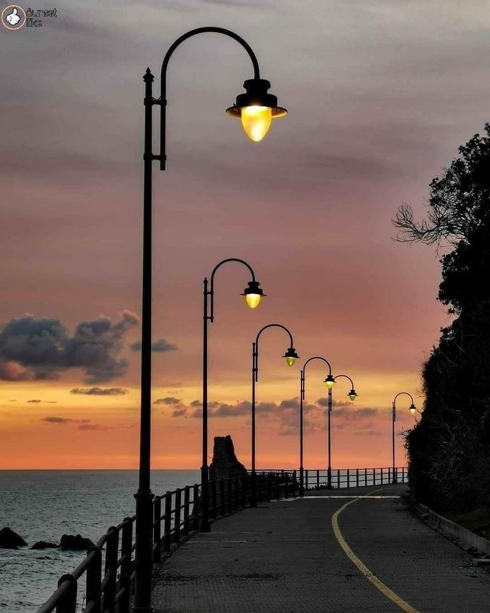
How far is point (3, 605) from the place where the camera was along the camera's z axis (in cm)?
5175

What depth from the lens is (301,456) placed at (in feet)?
176

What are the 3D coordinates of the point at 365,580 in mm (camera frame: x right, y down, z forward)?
(1886, 4299, 16281)

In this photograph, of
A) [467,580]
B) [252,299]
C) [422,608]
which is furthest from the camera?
[252,299]

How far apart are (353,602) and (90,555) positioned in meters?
6.17

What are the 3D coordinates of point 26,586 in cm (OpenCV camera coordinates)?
(-1295, 1659, 6162)

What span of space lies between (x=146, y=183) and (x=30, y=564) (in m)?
66.3

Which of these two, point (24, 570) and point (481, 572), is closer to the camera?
point (481, 572)

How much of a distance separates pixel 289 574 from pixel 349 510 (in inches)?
815

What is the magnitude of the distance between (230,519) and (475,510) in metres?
7.49

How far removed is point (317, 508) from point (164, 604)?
25.4 metres

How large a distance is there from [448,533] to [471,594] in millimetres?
11507

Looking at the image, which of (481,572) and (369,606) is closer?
(369,606)

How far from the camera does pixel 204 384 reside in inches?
1068

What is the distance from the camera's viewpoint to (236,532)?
88.2 ft

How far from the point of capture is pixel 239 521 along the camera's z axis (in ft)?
102

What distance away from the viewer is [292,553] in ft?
68.5

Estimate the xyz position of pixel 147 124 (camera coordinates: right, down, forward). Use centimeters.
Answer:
(-129, -240, 1369)

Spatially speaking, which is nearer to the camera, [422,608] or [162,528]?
[422,608]

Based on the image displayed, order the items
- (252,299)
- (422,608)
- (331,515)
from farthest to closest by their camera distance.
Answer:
(331,515) → (252,299) → (422,608)

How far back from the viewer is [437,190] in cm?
3612

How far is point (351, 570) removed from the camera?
1770 cm

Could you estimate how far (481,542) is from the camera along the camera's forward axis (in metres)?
20.9
